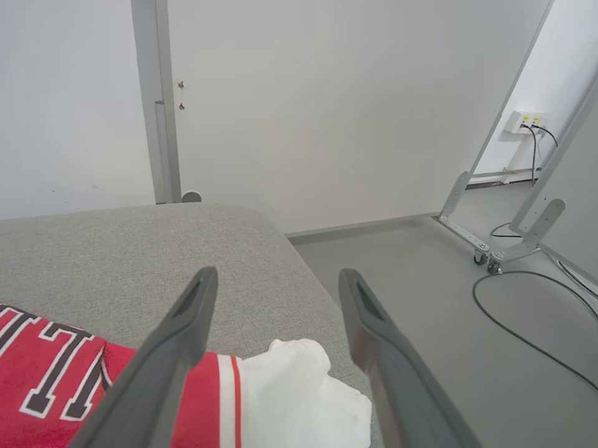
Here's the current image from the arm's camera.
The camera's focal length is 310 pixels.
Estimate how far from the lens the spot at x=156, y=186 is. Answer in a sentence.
Looking through the camera, the spot at x=156, y=186 is about 576 millimeters away.
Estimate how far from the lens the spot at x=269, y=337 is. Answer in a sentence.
Looking through the camera, the spot at x=269, y=337 is about 264 millimeters away.
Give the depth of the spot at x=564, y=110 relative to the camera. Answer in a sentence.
The distance from the camera to the spot at x=564, y=110 comes out to 1402 millimeters.
